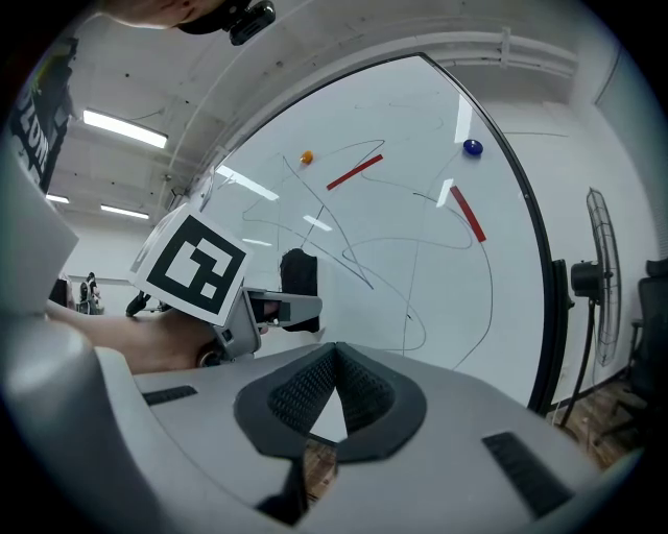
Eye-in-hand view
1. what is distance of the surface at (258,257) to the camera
about 33.1 cm
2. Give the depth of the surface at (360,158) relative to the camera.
about 23.7 cm
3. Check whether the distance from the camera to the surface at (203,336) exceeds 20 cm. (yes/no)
no
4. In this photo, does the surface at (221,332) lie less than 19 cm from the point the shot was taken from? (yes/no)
yes
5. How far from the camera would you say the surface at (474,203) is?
about 15.5 cm
